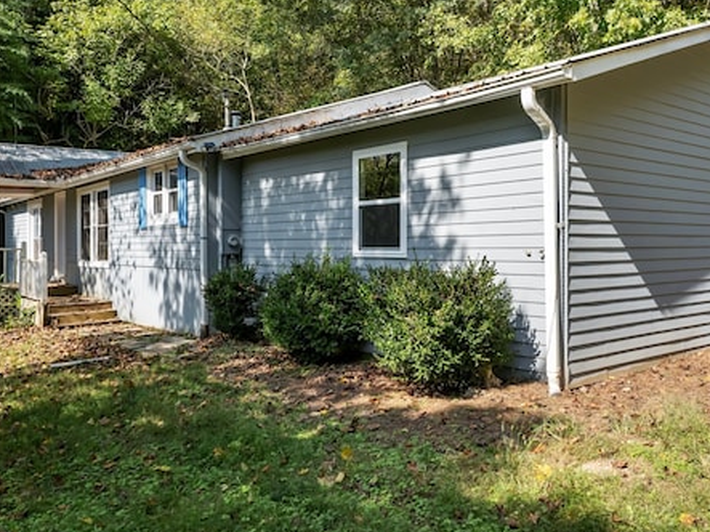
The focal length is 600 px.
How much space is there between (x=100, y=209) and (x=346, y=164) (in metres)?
7.93

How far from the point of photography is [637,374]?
245 inches

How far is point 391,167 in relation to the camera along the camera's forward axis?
7.34 meters

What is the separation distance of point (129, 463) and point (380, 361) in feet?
8.49

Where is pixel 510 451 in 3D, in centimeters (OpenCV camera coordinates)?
(109, 129, 414)

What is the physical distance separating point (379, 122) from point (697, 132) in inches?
161

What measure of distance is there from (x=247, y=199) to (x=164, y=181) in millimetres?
2131

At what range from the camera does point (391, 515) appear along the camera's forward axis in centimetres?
341

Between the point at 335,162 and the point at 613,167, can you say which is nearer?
the point at 613,167

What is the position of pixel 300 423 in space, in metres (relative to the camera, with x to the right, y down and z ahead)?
(-0.45, 1.33, 5.13)

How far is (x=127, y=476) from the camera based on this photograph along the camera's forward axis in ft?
13.9

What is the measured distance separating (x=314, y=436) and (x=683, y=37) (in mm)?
5506

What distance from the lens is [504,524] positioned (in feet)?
10.5

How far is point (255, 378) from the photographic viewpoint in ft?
22.3

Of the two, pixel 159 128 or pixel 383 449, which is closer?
pixel 383 449

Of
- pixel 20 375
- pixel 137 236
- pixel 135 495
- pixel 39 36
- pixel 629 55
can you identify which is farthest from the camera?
pixel 39 36

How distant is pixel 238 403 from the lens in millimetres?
5843

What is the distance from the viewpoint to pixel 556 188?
547cm

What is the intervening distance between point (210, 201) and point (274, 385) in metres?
4.21

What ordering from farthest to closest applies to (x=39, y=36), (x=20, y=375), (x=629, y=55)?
(x=39, y=36) → (x=20, y=375) → (x=629, y=55)

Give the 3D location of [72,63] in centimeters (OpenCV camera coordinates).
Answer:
(-870, -629, 1895)

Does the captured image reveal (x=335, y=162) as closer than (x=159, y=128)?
Yes

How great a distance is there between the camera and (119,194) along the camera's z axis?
1251 centimetres
